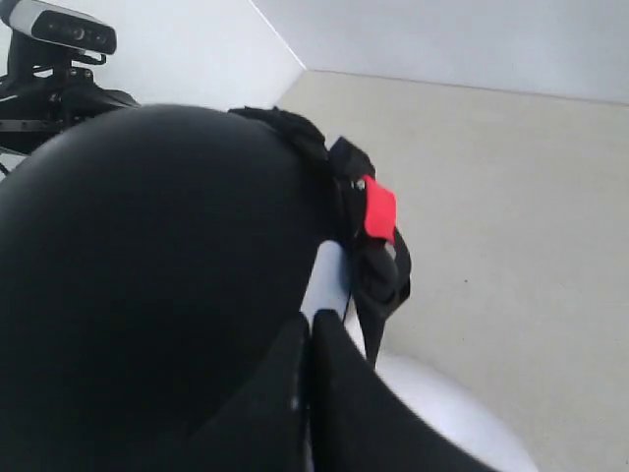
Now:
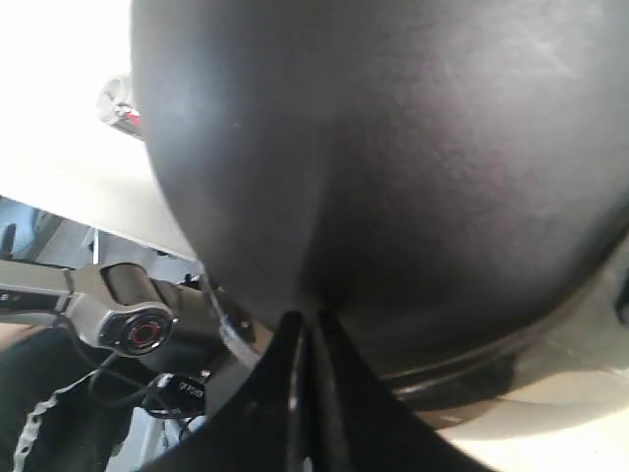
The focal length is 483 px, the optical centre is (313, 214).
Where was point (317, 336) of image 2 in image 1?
on the gripper
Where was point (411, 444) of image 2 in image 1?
on the gripper
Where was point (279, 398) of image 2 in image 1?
on the gripper
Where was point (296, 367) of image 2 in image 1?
on the gripper
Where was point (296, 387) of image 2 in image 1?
on the gripper
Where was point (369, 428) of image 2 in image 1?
on the gripper
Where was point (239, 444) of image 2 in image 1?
on the gripper
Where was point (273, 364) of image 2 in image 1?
on the gripper
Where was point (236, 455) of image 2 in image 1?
on the gripper
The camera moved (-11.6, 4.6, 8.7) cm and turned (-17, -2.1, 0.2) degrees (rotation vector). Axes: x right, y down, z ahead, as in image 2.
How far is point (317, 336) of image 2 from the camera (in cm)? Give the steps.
Same point in image 1: it moves with the camera, so can't triangulate
Depth by eye ≈ 10.1 cm
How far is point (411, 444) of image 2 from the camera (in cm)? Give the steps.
Same point in image 1: it moves with the camera, so can't triangulate
Depth by eye ≈ 6.5 cm
